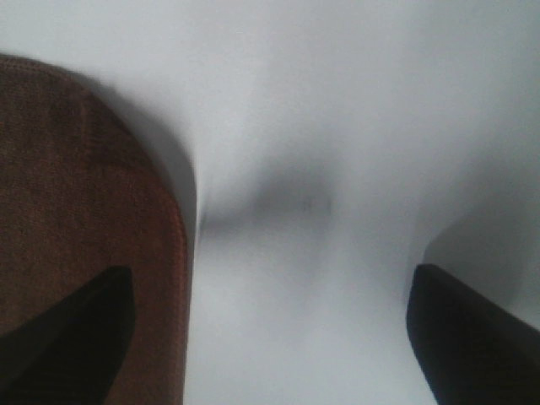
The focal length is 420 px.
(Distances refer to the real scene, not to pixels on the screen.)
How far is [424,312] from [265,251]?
0.055m

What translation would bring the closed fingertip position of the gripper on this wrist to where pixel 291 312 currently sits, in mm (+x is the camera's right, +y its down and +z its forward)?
(7, 12, 25)

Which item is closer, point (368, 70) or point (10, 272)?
point (368, 70)

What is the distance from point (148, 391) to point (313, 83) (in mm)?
134

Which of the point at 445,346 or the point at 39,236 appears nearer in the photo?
the point at 445,346

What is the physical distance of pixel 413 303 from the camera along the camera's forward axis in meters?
0.117

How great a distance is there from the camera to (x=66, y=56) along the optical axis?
14.9cm

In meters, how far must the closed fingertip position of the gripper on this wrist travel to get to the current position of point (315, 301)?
0.027

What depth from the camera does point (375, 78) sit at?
0.401ft

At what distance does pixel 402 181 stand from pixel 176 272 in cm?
8.4

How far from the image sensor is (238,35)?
131 mm

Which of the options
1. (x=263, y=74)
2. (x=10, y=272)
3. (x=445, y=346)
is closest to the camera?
(x=445, y=346)

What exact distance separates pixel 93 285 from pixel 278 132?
6.9cm

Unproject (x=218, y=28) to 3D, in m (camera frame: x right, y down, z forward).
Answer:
(-0.016, -0.050, 0.132)

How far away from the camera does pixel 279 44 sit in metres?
0.128

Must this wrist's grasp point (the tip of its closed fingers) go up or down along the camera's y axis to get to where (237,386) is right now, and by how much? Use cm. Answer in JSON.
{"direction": "down", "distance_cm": 4.3}

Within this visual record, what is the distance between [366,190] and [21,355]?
3.77 inches

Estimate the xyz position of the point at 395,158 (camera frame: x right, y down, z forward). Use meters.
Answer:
(0.037, -0.009, 0.125)

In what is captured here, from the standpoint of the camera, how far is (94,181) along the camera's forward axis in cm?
15.3

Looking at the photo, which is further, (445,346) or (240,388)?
(240,388)

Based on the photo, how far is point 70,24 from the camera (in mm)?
146

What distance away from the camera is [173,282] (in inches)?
6.05

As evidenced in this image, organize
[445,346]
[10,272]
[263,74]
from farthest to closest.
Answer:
1. [10,272]
2. [263,74]
3. [445,346]

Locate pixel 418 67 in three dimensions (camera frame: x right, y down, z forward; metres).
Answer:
(0.042, -0.034, 0.119)

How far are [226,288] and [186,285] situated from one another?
0.015m

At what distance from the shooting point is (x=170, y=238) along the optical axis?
149 mm

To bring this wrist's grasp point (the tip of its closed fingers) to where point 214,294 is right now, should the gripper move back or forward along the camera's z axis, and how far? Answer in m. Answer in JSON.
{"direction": "forward", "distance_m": 0.033}
